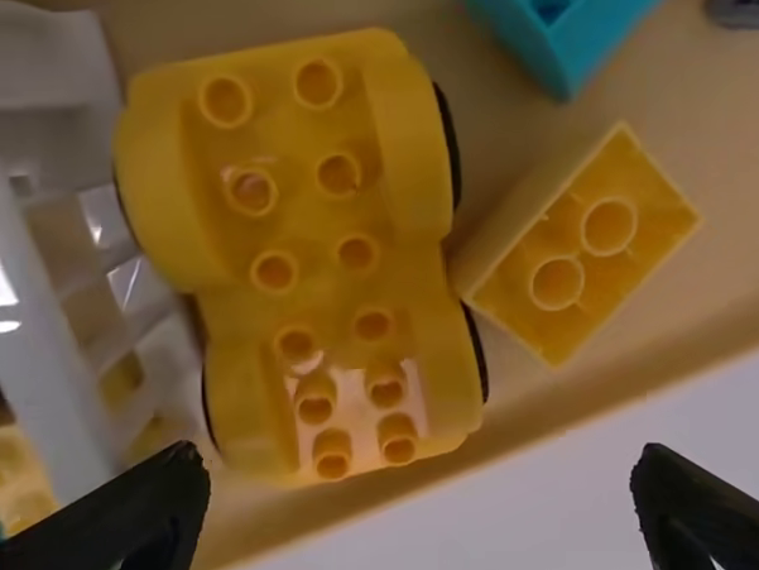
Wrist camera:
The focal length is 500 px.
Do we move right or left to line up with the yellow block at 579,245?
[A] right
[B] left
[A] right
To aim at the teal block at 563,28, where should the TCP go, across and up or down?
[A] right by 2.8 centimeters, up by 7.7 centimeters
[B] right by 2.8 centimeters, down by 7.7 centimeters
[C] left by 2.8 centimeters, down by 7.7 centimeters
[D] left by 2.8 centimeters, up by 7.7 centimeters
[A] right by 2.8 centimeters, up by 7.7 centimeters
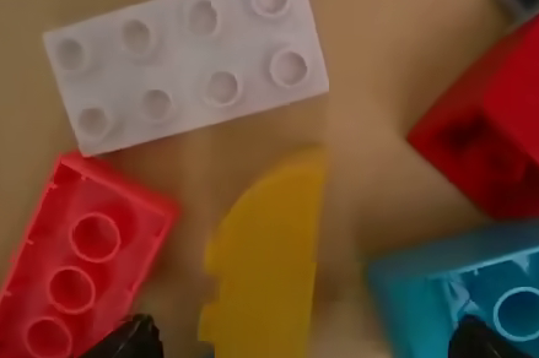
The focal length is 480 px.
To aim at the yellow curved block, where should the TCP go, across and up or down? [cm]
Left by 0.7 centimeters, up by 0.5 centimeters.
